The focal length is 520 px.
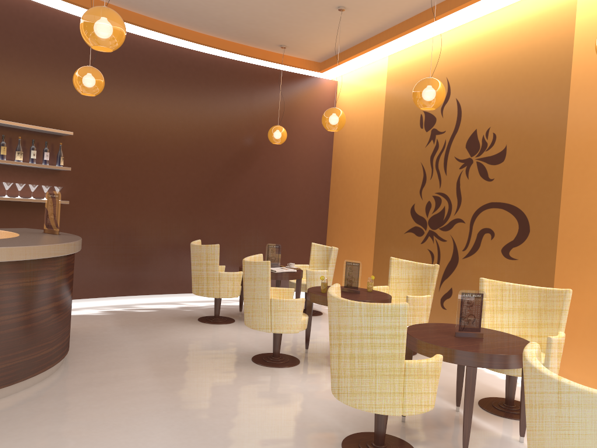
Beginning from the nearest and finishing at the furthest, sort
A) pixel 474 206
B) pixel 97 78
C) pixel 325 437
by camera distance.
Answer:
pixel 325 437, pixel 97 78, pixel 474 206

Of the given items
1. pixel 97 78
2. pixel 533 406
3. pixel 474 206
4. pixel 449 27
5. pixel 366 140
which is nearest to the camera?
pixel 533 406

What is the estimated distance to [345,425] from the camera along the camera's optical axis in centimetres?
365

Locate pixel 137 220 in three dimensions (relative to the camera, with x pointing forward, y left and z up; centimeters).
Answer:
(744, 231, 5)

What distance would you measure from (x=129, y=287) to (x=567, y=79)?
603 cm

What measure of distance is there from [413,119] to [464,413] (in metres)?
4.61

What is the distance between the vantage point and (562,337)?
3.96 m

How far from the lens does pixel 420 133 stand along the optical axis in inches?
271

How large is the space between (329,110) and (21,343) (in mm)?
4119

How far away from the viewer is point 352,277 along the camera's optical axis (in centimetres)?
539

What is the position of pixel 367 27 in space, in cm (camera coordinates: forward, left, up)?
(693, -92, 263)

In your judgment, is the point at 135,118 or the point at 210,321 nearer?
the point at 210,321

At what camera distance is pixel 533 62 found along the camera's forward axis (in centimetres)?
529

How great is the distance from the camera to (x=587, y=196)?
4.67 m

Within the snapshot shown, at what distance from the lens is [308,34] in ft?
24.1

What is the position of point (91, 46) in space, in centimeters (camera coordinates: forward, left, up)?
(350, 140, 120)

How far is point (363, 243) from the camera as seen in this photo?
8009 mm

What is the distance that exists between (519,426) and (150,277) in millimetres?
5508

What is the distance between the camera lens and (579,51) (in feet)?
15.8

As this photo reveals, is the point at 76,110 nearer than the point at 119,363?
No

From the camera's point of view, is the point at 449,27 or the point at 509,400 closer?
the point at 509,400

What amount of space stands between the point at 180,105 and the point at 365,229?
3362 millimetres

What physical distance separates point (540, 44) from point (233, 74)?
15.0ft
